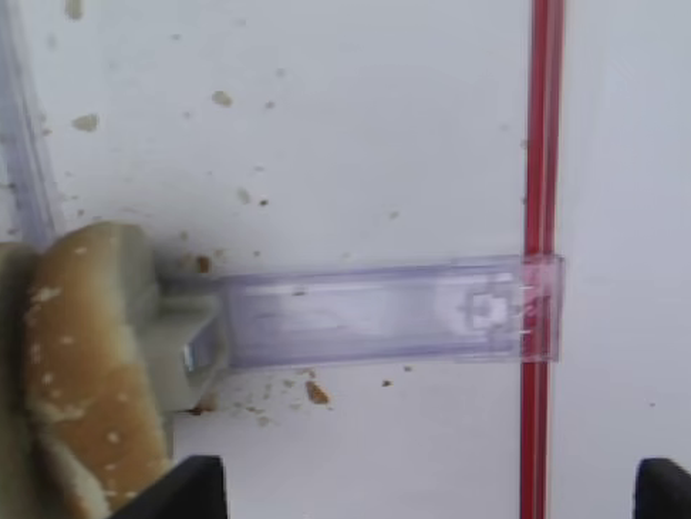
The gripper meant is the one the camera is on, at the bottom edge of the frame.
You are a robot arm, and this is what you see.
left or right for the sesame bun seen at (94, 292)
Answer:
left
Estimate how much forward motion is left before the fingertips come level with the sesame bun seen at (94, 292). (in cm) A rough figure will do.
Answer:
5
